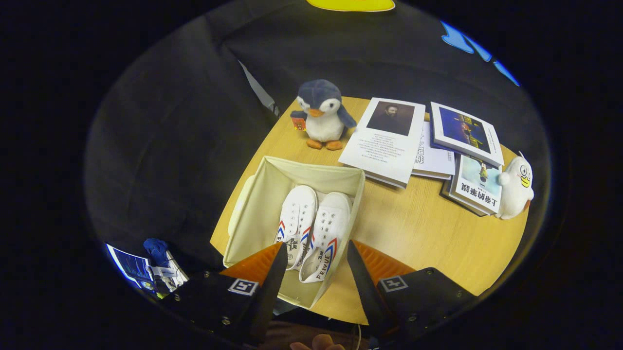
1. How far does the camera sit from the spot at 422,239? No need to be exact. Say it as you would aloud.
Thirty centimetres.
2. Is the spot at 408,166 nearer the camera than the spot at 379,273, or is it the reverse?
The spot at 379,273.
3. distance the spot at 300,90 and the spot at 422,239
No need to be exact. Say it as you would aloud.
Forty-eight centimetres.
